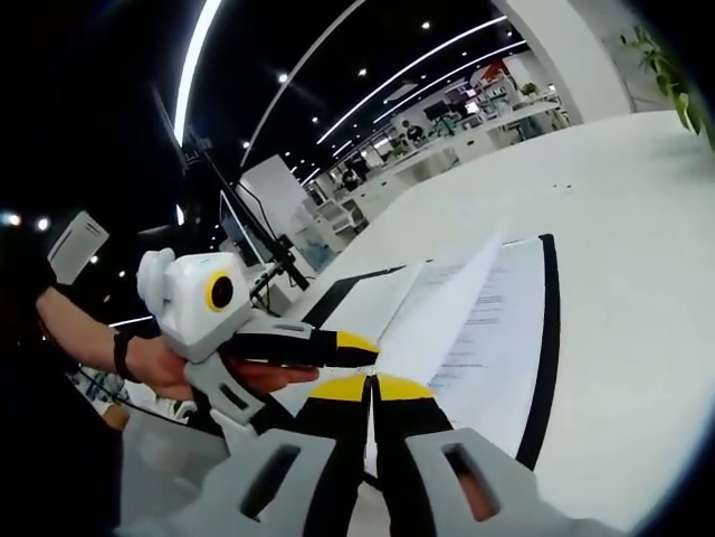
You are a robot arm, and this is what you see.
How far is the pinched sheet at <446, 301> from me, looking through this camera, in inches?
approx. 11 inches

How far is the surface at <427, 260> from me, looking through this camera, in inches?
approx. 15 inches

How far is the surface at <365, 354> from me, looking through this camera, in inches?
approx. 8 inches

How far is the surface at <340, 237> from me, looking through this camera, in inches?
approx. 142 inches

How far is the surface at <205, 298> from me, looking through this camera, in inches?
approx. 5 inches

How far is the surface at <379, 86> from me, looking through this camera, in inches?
approx. 157 inches

